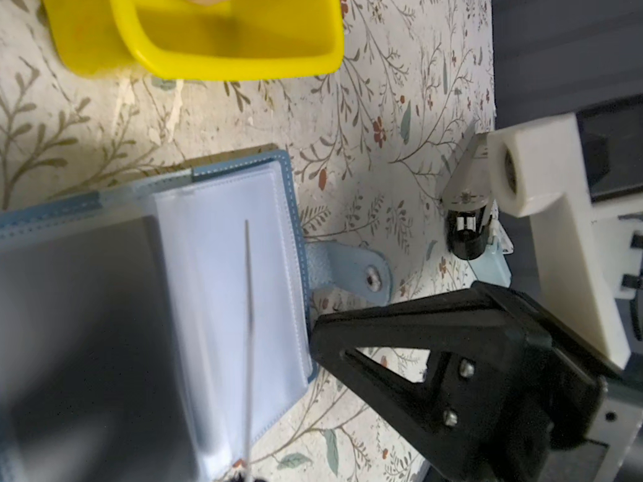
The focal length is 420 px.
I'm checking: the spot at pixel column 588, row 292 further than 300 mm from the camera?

no

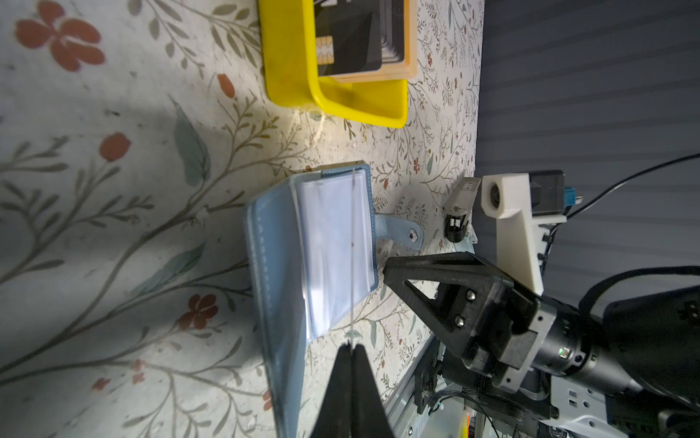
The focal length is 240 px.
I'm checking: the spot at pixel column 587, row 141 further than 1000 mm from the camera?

no

